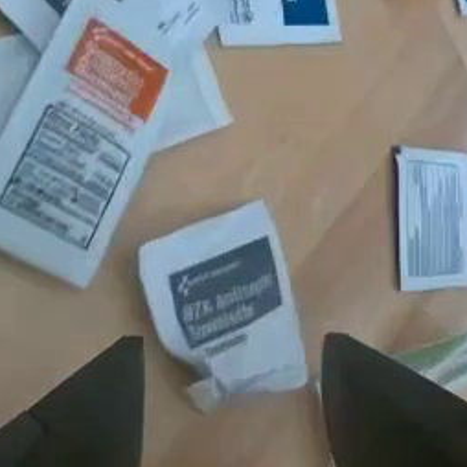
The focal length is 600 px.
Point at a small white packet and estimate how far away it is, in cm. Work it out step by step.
Pixel: (225, 313)
Edge pixels: (199, 221), (245, 391)
Apparent size = sqrt((245 - 199)^2 + (391 - 221)^2) = 176 px
Actual size ≈ 4.7 cm
Distance from the camera = focal length * actual size / apparent size = 600 * 4.7 / 176 = 16.0 cm
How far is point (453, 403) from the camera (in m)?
0.076
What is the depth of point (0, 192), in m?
0.121
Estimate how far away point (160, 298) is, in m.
0.143
